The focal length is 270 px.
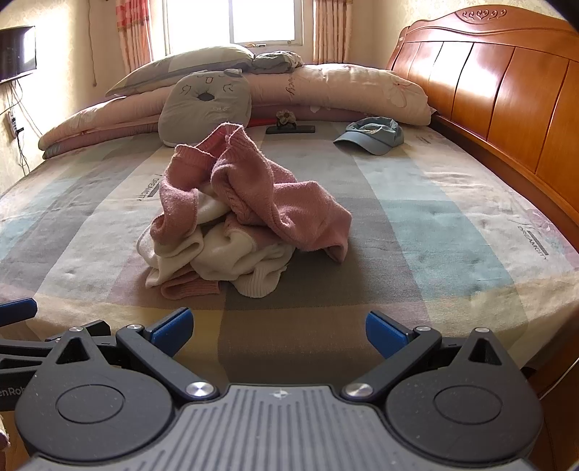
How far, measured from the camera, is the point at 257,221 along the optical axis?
0.286m

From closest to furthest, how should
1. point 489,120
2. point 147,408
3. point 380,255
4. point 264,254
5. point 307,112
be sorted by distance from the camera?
point 147,408, point 264,254, point 380,255, point 489,120, point 307,112

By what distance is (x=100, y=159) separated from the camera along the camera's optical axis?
0.782m

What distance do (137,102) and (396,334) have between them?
1.226 m

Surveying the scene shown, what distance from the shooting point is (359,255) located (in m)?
0.361

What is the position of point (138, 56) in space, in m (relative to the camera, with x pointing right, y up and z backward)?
(-1.412, 1.911, -1.891)

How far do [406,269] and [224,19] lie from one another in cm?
291.3

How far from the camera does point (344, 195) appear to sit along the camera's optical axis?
1.616 ft

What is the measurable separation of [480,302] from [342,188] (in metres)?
0.333

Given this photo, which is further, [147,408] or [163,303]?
[163,303]

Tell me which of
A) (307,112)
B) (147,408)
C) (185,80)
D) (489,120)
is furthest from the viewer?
(307,112)

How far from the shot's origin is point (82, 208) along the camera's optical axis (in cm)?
50.4

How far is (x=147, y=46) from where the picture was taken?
1.824 m

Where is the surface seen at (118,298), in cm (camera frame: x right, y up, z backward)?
(-21.5, -6.5, -31.0)

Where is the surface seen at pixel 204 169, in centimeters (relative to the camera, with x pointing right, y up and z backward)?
(-9.8, 10.4, -33.1)

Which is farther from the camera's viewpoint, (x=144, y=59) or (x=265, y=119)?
(x=144, y=59)

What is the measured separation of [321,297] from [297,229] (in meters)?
0.087

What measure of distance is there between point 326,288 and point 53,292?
16.43 inches

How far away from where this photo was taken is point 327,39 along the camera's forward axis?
1892 millimetres

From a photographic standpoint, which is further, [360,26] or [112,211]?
[360,26]

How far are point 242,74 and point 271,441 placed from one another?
101.3 cm

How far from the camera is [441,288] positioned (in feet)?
1.002

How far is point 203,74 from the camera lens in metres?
0.796
